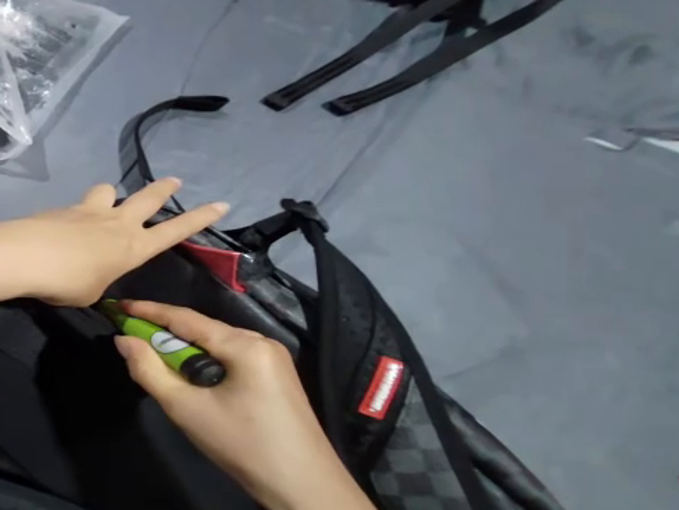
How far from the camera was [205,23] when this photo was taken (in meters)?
0.61

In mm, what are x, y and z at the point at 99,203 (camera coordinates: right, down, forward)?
(-121, -41, 261)

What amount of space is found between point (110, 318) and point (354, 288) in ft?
0.50

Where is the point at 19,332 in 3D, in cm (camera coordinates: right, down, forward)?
(-18.3, 7.7, 26.1)

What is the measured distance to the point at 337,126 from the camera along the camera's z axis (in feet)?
2.04

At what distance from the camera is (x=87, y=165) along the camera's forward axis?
425 mm

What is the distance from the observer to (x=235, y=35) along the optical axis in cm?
62.0

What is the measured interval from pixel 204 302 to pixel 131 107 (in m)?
0.33

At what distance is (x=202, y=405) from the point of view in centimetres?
22.4

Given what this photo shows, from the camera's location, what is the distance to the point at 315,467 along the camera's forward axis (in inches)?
9.11

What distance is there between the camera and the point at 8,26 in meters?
0.38

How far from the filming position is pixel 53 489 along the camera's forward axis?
322mm

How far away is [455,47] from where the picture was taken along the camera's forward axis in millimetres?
782

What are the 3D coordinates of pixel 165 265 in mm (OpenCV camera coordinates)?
(-92, 12, 304)

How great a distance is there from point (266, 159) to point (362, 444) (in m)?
0.36
